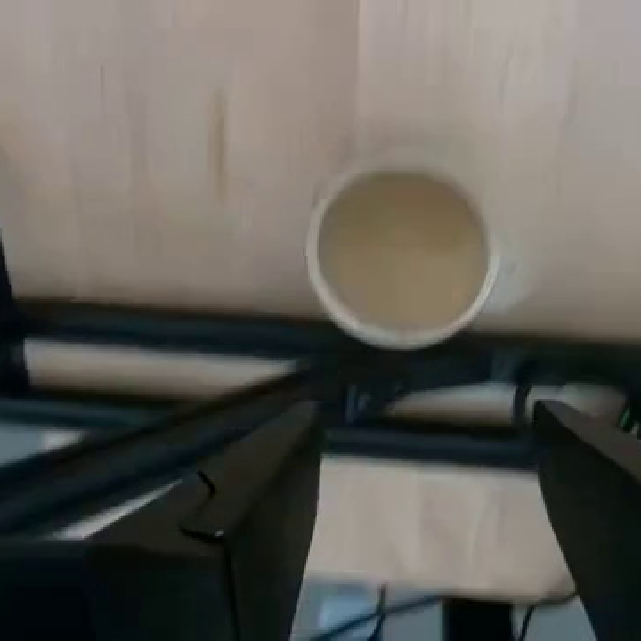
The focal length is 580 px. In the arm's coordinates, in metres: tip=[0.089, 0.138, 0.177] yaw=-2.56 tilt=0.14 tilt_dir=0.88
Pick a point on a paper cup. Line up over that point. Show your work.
Paper cup: at (401, 253)
Going straight down, the gripper lands at: (436, 290)
Error right in the image: about -0.012 m
Error up in the image: about 0.011 m
Image right, in the arm's axes = (cos(yaw), sin(yaw)) = (cos(-2.56), sin(-2.56)) = (-0.836, -0.549)
Image up, in the arm's axes = (-sin(yaw), cos(yaw)) = (0.549, -0.836)
Move = error right * image right + error up * image up = -0.012 * (-0.836, -0.549) + 0.011 * (0.549, -0.836) = (0.016, -0.003) m
Target = tip + move = (0.089, 0.138) + (0.016, -0.003) = (0.105, 0.135) m
Distance to move = sqrt(0.016^2 + (-0.003)^2) = 0.016 m
Lined up before moving (within 0.02 m)? 0.016 < 0.02, so yes
